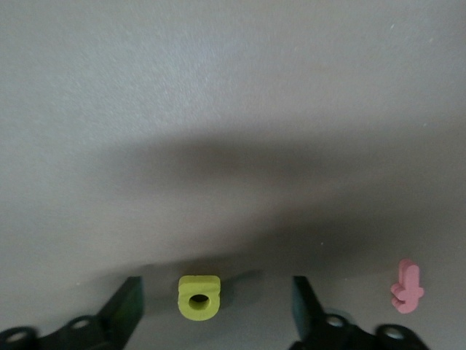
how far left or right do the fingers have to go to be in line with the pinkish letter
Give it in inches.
4.7 in right.
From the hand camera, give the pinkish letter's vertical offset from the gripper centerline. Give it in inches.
0.3 in down.
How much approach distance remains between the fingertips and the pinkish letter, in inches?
About 0.5 in.
